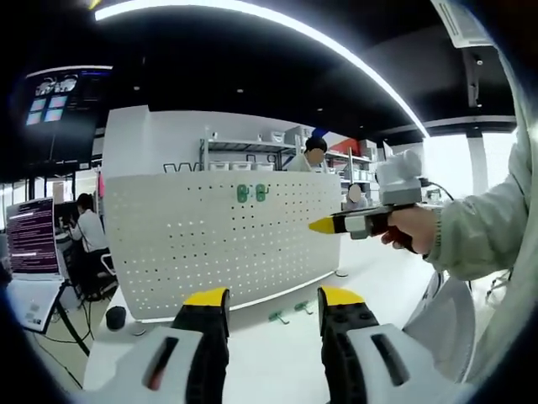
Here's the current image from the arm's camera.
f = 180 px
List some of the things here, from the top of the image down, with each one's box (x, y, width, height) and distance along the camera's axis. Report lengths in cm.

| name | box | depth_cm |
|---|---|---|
| white storage bin | [261, 131, 24, 12] | 281.5 |
| metal shelf rack | [199, 139, 101, 32] | 210.8 |
| white storage bin | [229, 162, 23, 9] | 240.1 |
| white storage bin | [209, 162, 20, 9] | 220.3 |
| white storage bin | [252, 162, 22, 9] | 262.3 |
| white pegboard | [104, 172, 237, 148] | 34.8 |

